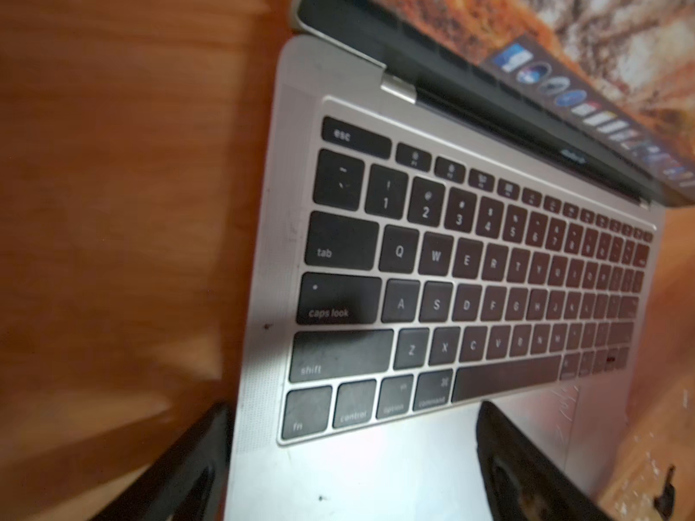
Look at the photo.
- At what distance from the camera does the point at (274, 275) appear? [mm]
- ~89 mm.
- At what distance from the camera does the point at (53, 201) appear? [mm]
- ~69 mm.
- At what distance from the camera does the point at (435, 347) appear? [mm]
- ~126 mm.
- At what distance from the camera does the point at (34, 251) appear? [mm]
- ~69 mm.
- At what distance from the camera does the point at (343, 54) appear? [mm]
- ~89 mm.
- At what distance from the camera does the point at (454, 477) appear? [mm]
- ~149 mm.
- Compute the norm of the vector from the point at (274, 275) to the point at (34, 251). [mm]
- ~55 mm.
